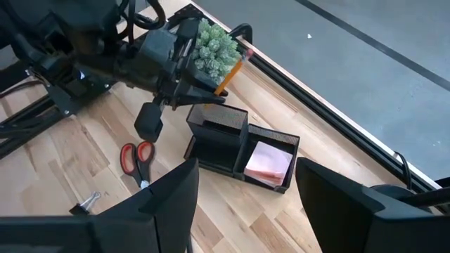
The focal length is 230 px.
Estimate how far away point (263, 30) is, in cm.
179.9
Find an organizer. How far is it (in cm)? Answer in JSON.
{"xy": [226, 138], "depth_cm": 43.2}
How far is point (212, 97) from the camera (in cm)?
40.1
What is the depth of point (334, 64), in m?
1.63
